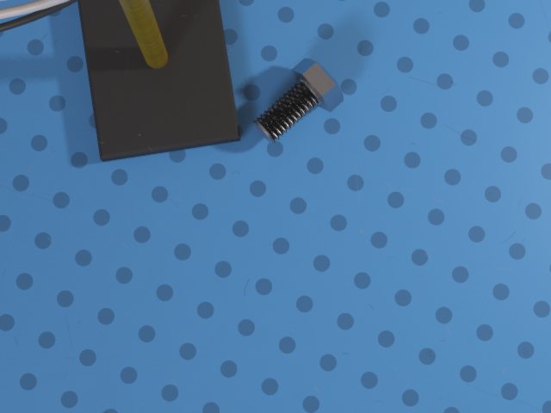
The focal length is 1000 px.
depth to pixel (x=135, y=102) - 617 mm
depth to the bolt at pixel (x=300, y=100) - 610 mm
depth to pixel (x=97, y=28) - 622 mm
depth to pixel (x=92, y=69) - 619 mm
depth to pixel (x=116, y=137) - 615 mm
